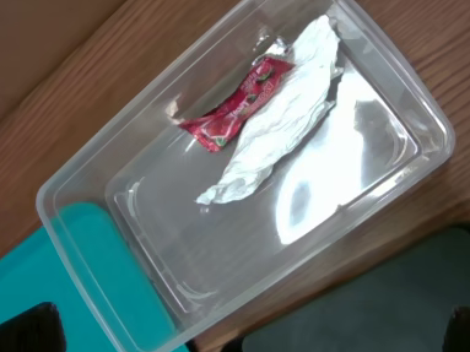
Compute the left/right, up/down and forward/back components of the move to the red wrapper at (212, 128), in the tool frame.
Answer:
Left 4.0cm / down 4.4cm / forward 30.2cm
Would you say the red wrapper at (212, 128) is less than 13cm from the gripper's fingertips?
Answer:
No
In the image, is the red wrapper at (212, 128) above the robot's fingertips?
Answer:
Yes
